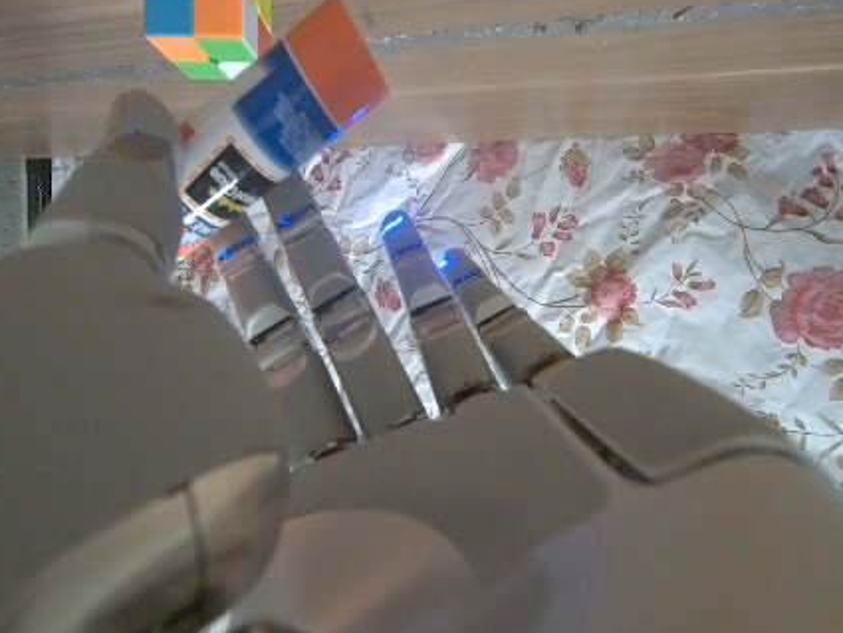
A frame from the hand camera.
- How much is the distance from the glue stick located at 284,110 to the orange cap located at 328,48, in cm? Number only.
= 1.7
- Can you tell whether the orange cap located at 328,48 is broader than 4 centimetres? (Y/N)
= N
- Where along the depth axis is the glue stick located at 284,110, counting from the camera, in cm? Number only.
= 11.1
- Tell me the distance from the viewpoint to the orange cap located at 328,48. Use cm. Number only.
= 10.7
